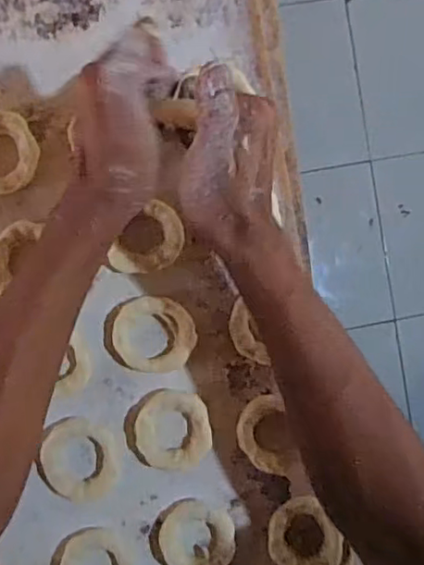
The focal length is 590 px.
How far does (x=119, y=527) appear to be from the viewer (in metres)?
0.463

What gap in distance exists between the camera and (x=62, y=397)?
17.71 inches

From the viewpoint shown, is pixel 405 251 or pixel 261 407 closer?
pixel 261 407

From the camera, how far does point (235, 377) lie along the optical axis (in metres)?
0.473

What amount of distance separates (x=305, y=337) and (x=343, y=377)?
0.113ft

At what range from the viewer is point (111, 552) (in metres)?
0.466

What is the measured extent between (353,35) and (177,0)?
113.7cm

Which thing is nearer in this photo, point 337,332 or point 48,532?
point 337,332

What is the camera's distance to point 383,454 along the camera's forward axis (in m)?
0.374

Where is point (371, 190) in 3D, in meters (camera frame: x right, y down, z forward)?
(0.382, -0.222, 1.460)

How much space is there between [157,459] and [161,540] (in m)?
0.067

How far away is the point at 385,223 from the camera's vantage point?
1.483 metres

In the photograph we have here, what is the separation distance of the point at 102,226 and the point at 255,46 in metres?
0.210

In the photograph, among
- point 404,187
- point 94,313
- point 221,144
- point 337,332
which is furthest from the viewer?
point 404,187

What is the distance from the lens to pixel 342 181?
56.51 inches

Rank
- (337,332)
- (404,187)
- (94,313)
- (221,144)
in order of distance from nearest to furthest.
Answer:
(221,144), (337,332), (94,313), (404,187)

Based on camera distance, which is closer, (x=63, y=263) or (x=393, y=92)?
(x=63, y=263)

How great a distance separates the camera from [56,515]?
1.524 ft

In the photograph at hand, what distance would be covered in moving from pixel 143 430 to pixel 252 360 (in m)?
0.101

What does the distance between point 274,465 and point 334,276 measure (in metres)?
1.043

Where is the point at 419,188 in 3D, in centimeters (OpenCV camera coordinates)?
(50.2, -22.8, 147.9)

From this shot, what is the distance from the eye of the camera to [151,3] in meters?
0.457

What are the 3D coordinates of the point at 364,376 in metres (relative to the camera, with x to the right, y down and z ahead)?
(0.096, 0.060, 0.379)
